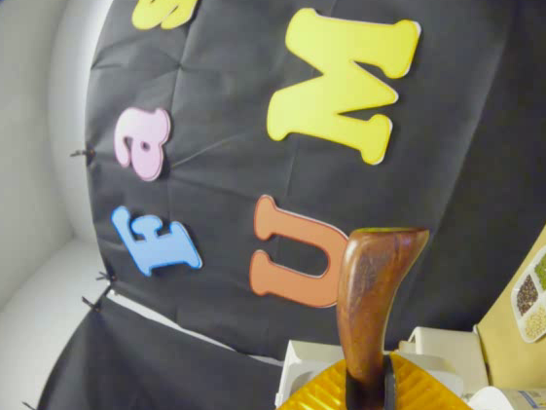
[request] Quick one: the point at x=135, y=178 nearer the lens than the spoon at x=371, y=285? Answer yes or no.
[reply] no
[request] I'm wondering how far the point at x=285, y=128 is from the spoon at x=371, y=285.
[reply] 25.5 in
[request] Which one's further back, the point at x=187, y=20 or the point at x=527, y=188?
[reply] the point at x=187, y=20
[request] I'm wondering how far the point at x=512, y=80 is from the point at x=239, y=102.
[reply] 23.9 in
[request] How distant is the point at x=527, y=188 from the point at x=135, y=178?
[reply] 41.6 in
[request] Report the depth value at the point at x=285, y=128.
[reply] 27.9 in
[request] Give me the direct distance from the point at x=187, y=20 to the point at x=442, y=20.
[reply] 25.2 in
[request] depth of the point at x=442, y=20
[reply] 18.0 in
